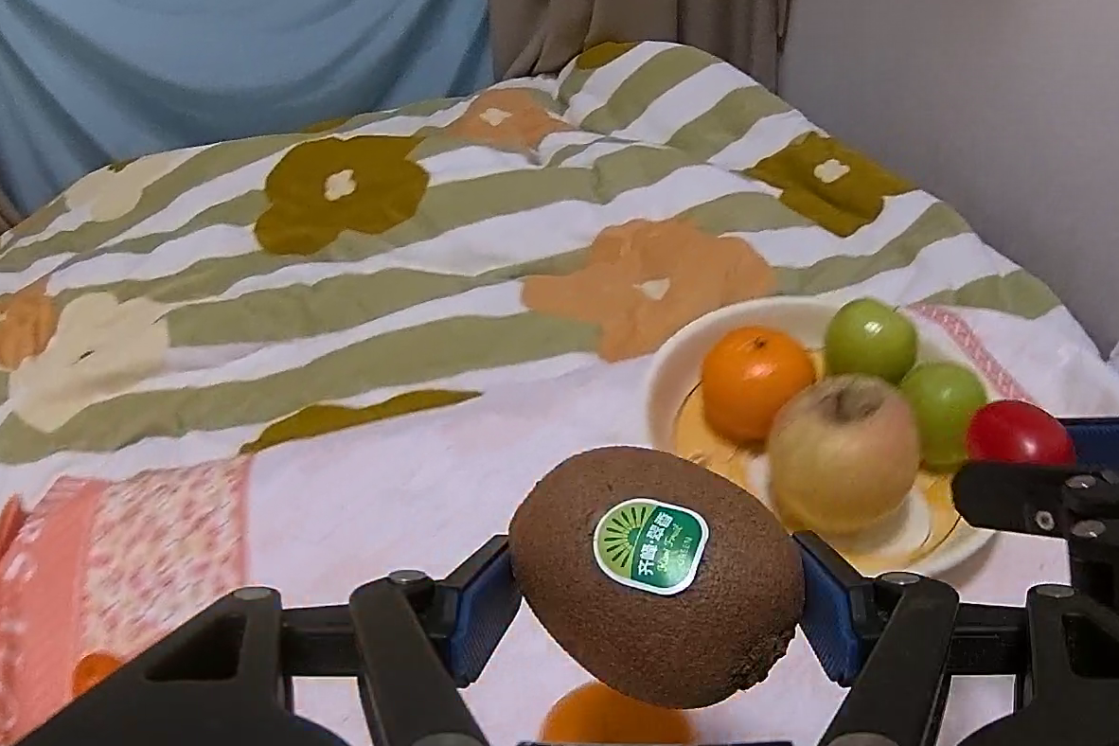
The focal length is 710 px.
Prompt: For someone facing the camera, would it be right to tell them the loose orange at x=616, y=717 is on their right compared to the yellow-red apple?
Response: Yes

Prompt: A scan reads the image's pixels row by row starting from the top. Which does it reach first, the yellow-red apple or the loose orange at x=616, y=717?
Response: The yellow-red apple

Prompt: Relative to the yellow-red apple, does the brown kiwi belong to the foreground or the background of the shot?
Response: The foreground

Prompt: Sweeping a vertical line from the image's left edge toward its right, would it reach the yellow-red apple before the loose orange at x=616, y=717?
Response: No

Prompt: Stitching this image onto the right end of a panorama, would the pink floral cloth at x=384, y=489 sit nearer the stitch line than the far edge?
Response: Yes

